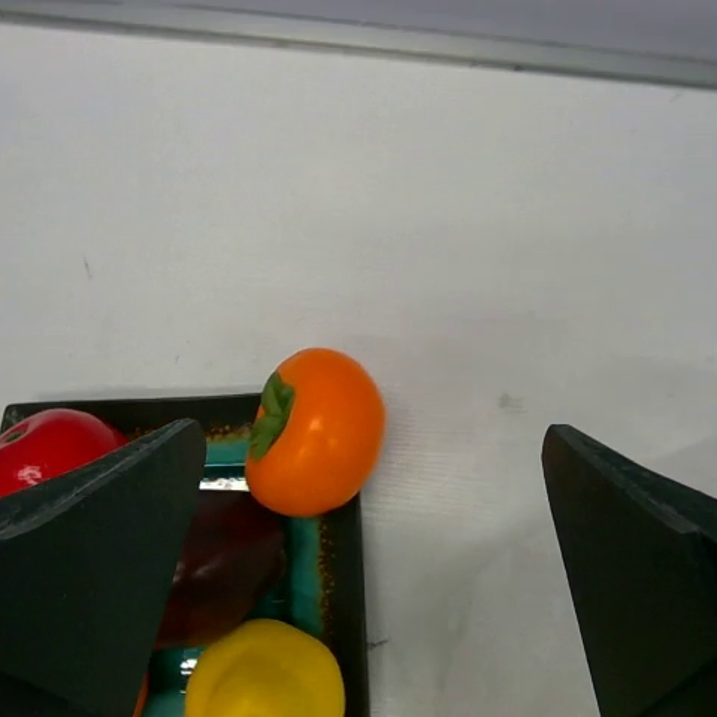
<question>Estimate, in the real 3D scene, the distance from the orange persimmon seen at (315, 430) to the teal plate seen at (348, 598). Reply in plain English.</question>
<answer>The teal plate seen at (348, 598) lies at a distance from the orange persimmon seen at (315, 430) of about 112 millimeters.</answer>
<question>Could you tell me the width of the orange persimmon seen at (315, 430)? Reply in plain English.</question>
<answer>The orange persimmon seen at (315, 430) has a width of 66 millimeters.</answer>
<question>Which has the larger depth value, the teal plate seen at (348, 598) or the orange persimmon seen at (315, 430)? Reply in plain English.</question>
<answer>Between the teal plate seen at (348, 598) and the orange persimmon seen at (315, 430), the object deeper in the scene is the teal plate.</answer>
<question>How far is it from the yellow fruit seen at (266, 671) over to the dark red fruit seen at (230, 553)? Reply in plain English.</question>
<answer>The yellow fruit seen at (266, 671) and the dark red fruit seen at (230, 553) sit about 58 millimeters from each other.</answer>
